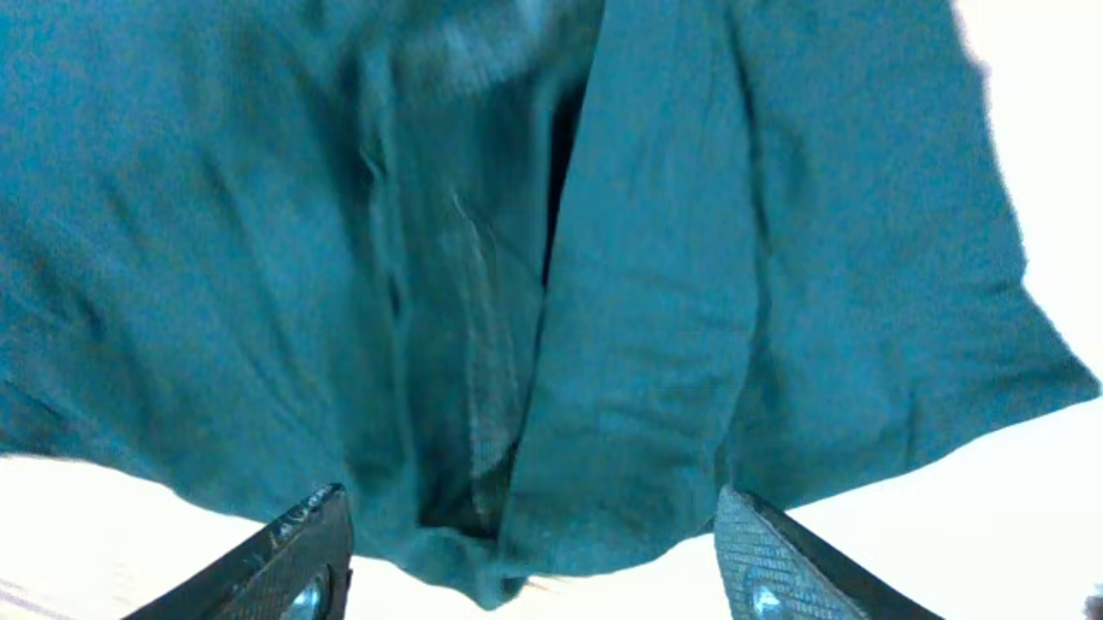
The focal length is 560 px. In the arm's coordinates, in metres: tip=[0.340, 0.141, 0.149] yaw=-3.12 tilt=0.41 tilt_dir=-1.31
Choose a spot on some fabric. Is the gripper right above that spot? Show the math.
Fabric: at (538, 266)
Going straight down, the gripper lands at: (580, 389)
Gap right in the image ~ -0.017 m
Gap up in the image ~ 0.048 m
Image right, in the arm's axes = (cos(yaw), sin(yaw)) = (cos(-3.12), sin(-3.12)) = (-1.000, -0.022)
Image up, in the arm's axes = (-sin(yaw), cos(yaw)) = (0.022, -1.000)
Move = gap right * image right + gap up * image up = -0.017 * (-1.000, -0.022) + 0.048 * (0.022, -1.000) = (0.018, -0.048) m
New position = tip + move = (0.340, 0.141) + (0.018, -0.048) = (0.358, 0.093) m
Length of the move = sqrt(0.018**2 + (-0.048)**2) = 0.051 m
Lined up (within 0.02 m)? 0.051 >= 0.02, so no
